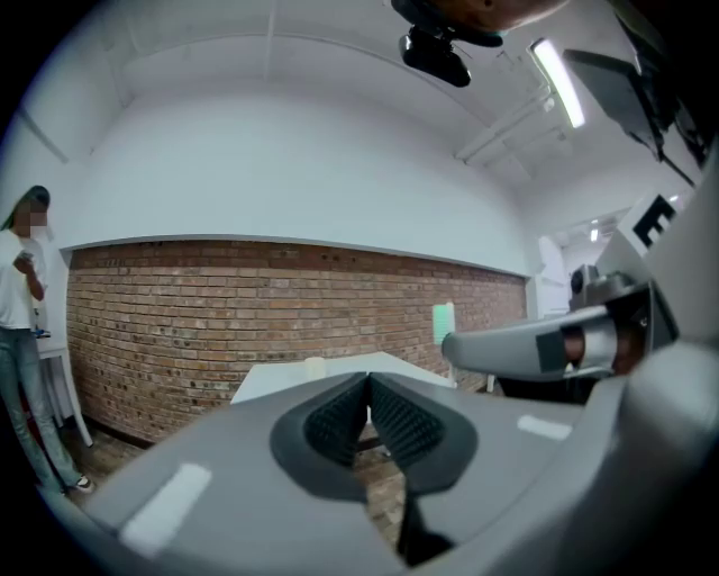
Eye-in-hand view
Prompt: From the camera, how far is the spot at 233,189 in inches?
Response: 27.9 inches

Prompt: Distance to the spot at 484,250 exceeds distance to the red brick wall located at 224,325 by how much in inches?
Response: 29.4 inches

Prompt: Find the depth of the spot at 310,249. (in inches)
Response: 39.0 inches

